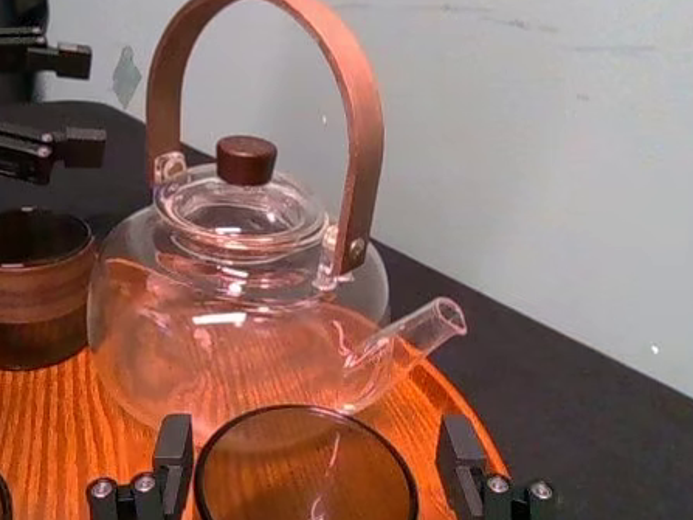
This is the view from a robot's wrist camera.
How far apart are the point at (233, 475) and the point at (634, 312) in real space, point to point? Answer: 29.0 cm.
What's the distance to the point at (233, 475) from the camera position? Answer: 18.5 cm.
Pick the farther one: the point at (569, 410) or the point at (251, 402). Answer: The point at (569, 410).
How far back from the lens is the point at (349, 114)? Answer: 22.2 cm.
